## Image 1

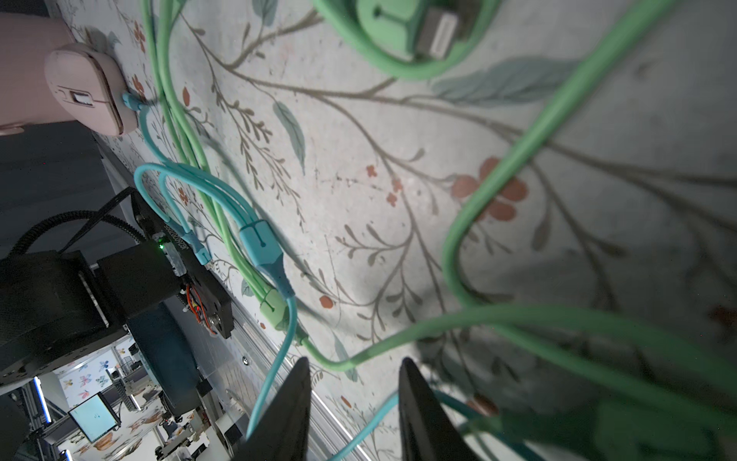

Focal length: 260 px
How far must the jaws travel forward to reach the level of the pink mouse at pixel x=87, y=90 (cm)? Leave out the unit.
15.1
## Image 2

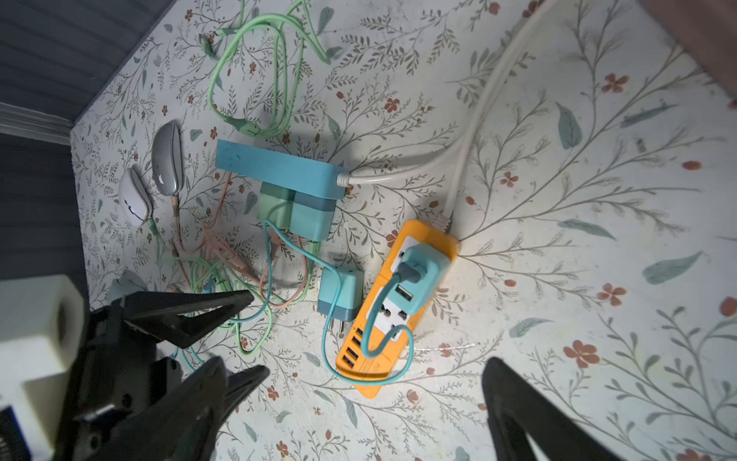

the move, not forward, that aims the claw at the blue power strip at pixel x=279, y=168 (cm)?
8.1 to the left / 2.1 up
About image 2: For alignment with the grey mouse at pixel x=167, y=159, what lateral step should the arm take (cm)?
29.7 to the left
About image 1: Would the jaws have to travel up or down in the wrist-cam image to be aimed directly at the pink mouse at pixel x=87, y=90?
up
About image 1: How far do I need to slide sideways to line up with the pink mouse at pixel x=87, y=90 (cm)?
20.5 to the left
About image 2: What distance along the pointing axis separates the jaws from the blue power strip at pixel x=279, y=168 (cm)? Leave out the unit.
19.3
